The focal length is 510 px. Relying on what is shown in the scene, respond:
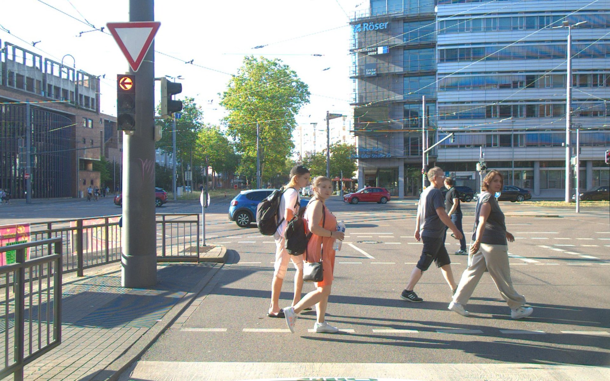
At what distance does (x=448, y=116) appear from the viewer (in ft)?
200

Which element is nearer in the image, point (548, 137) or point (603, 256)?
point (603, 256)

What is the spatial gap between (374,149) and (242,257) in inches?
2089

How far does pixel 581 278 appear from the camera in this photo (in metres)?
9.07

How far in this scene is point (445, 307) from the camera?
6.52 meters

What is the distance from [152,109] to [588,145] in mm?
62333

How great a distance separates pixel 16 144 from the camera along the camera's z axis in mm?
65896

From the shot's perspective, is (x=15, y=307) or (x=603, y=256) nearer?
(x=15, y=307)

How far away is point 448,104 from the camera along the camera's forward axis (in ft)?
200

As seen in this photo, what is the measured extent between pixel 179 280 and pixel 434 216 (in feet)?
14.0

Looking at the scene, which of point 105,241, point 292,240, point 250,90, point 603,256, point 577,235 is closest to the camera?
point 292,240

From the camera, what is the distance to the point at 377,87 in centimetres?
6479

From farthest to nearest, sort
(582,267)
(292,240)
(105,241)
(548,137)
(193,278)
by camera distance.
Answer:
(548,137) → (582,267) → (105,241) → (193,278) → (292,240)

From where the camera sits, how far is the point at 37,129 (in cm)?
6938

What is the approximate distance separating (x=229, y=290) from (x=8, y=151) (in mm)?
68311

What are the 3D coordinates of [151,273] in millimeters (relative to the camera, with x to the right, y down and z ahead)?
(-2469, 1278, 7966)

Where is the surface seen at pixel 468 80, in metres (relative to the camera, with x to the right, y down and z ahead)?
(18.76, -12.03, 60.58)

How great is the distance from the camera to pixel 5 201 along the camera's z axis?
57433mm

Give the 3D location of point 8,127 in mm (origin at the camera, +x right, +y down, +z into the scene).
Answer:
(-38155, -7286, 64875)

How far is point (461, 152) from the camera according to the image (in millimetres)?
60661

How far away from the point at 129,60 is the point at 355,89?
5809 centimetres

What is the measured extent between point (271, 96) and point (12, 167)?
3419 centimetres
